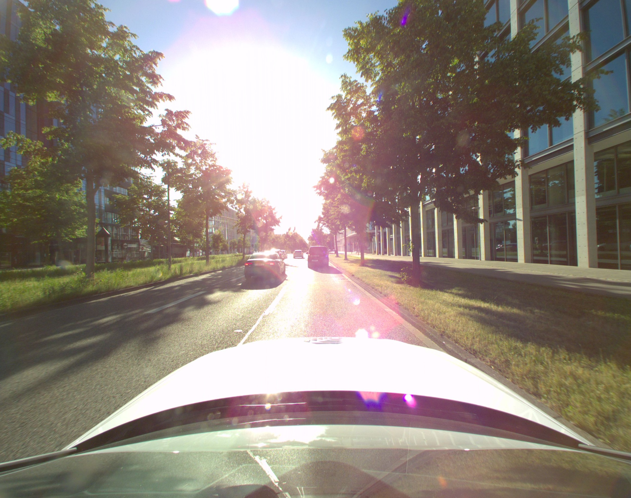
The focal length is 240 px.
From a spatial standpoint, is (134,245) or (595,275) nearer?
(595,275)

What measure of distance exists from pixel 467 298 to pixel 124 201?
32635 mm

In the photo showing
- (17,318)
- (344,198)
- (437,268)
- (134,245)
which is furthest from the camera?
(134,245)

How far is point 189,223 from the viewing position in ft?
116

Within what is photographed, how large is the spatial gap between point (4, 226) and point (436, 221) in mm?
47867

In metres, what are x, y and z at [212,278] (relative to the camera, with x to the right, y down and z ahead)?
(-5.70, 1.61, 12.55)

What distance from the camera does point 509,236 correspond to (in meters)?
20.1

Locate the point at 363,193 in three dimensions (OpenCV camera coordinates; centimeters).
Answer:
(285, -351, 1563)

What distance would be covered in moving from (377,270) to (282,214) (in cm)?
2742

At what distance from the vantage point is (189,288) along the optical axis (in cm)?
942

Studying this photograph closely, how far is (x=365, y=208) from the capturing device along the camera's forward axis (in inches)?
736

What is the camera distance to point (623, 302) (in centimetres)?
560

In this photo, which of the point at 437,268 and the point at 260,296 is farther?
the point at 437,268

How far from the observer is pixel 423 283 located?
891cm

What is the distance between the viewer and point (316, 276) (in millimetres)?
12381

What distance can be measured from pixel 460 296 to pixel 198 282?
1059 centimetres

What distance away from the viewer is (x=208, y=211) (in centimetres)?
1816

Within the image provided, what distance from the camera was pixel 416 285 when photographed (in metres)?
8.78

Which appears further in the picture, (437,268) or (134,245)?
(134,245)

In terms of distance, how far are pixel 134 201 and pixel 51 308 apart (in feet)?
84.4

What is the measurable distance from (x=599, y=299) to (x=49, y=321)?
1262 cm

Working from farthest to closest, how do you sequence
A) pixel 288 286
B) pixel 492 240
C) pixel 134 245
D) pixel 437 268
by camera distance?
pixel 134 245
pixel 492 240
pixel 437 268
pixel 288 286

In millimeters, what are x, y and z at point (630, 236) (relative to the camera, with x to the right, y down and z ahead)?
(16444, -576, 12511)
